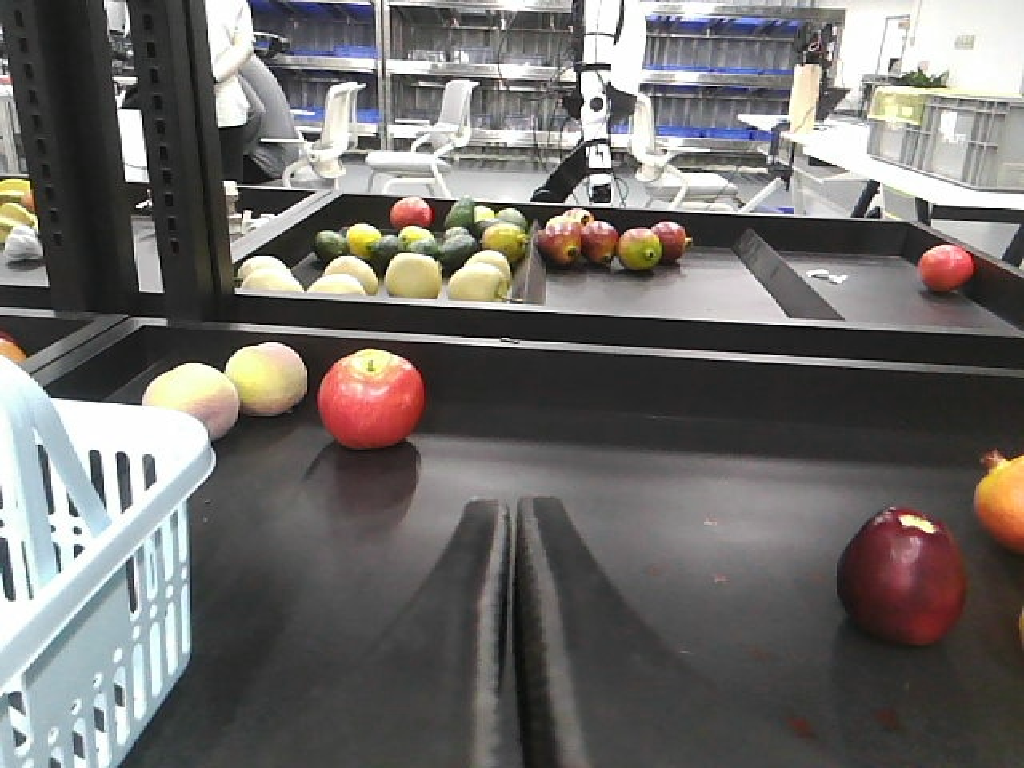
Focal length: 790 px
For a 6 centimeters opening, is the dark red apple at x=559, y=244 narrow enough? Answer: no
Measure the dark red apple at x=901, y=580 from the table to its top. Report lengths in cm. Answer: around 8.5 centimeters
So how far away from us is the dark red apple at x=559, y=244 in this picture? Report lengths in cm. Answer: around 137.5 centimeters
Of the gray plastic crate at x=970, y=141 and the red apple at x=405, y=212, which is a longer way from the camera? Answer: the gray plastic crate
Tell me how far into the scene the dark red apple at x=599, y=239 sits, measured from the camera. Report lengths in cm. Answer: around 139.8 centimeters
